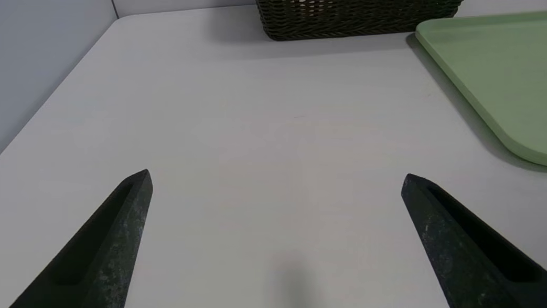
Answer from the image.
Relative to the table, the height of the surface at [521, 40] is 0.0 centimetres.
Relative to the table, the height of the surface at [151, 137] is 0.0 centimetres.
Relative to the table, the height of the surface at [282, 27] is 1.9 centimetres.
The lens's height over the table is 17.3 centimetres.
